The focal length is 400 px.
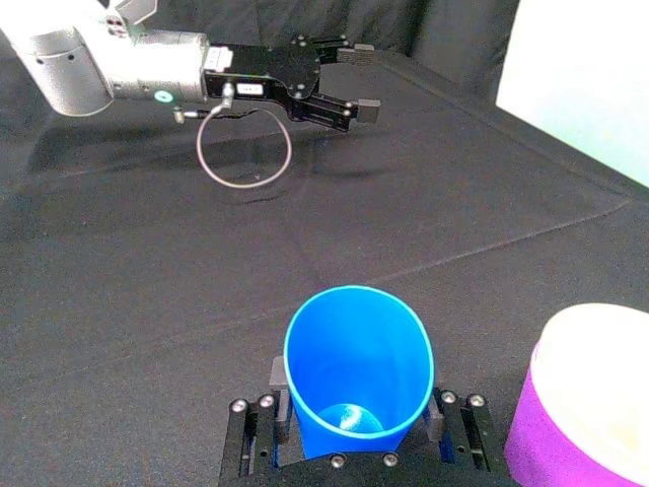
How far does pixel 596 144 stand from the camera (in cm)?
71.4

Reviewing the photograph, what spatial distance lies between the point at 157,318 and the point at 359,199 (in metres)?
0.206

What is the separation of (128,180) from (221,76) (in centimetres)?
16.6

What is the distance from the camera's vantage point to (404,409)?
0.177 metres

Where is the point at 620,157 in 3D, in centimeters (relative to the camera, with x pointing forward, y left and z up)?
(67.8, -50.0, 15.8)

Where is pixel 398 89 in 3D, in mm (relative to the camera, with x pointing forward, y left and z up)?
(615, -107, 247)

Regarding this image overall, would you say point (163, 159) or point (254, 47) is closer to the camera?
point (254, 47)

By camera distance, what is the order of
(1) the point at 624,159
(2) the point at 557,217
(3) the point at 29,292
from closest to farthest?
(3) the point at 29,292 < (2) the point at 557,217 < (1) the point at 624,159

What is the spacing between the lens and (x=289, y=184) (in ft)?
1.332

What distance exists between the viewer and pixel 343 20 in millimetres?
731

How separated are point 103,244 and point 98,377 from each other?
13.9cm

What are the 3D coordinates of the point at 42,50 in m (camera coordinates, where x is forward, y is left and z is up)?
(0.301, 0.218, 0.152)

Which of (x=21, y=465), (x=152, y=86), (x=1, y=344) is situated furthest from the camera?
(x=152, y=86)

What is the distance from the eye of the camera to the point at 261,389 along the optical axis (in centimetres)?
23.2

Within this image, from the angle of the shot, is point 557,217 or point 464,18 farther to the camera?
point 464,18

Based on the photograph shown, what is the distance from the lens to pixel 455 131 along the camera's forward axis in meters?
0.496

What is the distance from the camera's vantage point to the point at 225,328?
0.876 ft

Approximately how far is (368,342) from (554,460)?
0.082 meters

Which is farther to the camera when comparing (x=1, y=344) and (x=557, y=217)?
(x=557, y=217)

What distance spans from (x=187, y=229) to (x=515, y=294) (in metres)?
0.272

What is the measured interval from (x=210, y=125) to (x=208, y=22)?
0.280 m

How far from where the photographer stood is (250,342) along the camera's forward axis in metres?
0.258

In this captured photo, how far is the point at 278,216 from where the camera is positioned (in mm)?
364
